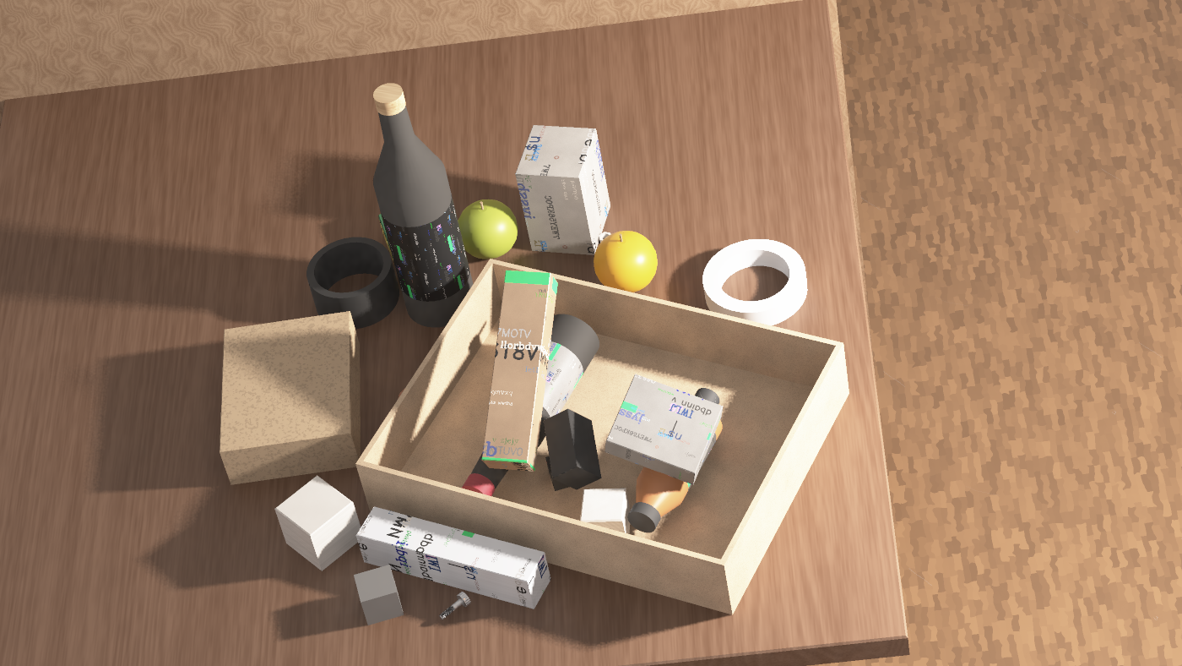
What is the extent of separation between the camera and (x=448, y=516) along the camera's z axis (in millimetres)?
2847

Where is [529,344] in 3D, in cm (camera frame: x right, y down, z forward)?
(-6.1, 1.1, 285.2)

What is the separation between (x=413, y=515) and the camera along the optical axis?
287.4 cm

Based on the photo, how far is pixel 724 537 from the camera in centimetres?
281.5

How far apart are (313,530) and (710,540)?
389 millimetres

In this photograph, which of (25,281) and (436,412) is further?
(25,281)

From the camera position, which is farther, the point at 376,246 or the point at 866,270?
the point at 866,270

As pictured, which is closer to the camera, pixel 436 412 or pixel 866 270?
pixel 436 412

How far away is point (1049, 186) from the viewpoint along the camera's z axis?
13.658 ft

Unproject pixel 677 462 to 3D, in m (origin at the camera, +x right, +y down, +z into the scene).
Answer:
(0.084, 0.126, 2.795)

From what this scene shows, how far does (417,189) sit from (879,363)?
1.197 m

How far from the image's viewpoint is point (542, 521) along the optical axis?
2.780 meters

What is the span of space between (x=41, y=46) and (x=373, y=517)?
2.841 feet

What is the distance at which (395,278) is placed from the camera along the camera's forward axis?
3103 millimetres

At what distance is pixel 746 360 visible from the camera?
2.951m

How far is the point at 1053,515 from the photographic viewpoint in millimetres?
3742

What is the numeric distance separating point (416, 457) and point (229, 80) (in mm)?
677
